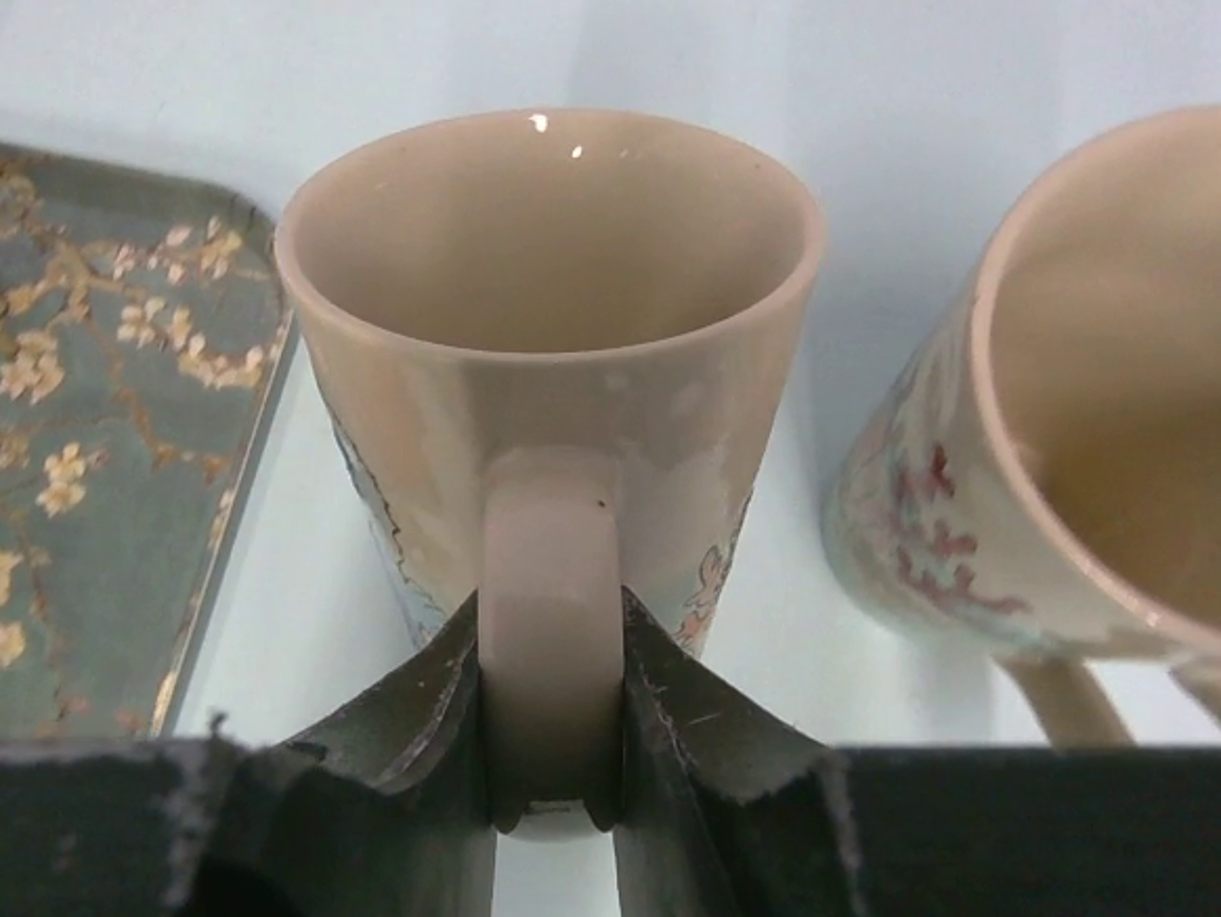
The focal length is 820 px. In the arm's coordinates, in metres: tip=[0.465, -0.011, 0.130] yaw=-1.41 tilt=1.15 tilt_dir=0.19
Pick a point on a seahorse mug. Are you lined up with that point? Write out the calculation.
Seahorse mug: pixel (552, 299)
Where the gripper would land if lowered straight down: (552, 601)
Error right in the picture: about -0.002 m
Error up in the picture: about 0.071 m
Picture right, in the arm's axes = (cos(yaw), sin(yaw)) = (cos(-1.41), sin(-1.41)) = (0.160, -0.987)
Picture up, in the arm's axes = (-sin(yaw), cos(yaw)) = (0.987, 0.160)
Move = error right * picture right + error up * picture up = -0.002 * (0.160, -0.987) + 0.071 * (0.987, 0.160) = (0.070, 0.013) m
Goal = tip + move = (0.465, -0.011) + (0.070, 0.013) = (0.535, 0.002) m
Distance to move = sqrt(0.070^2 + 0.013^2) = 0.071 m
Lined up (within 0.02 m)? 0.071 >= 0.02, so no
